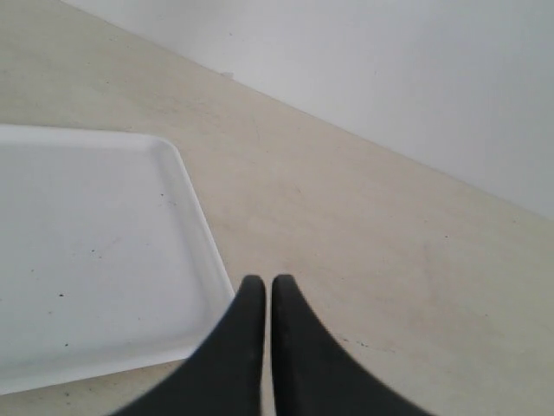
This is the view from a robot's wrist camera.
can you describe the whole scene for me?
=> the view looks down at a worn, light beige surface with a plain pale area beyond its far edge. a shallow white tray with a raised rim is partly in view on the left, with a few dark specks on it. two dark gripper fingers come in from the bottom of the frame.
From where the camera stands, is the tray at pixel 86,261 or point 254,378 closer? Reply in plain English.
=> Point 254,378 is closer.
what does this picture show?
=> a white tray sits on a pale beige surface, with the dark gripper fingers poking in at the bottom.
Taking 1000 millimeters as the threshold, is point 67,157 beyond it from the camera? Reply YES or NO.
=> NO
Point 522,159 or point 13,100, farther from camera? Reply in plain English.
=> Point 522,159, by depth.
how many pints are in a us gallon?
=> 8 pints
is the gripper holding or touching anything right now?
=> it doesn't look like it's holding anything.
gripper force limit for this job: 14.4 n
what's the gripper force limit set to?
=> it's set to 14.4 n.
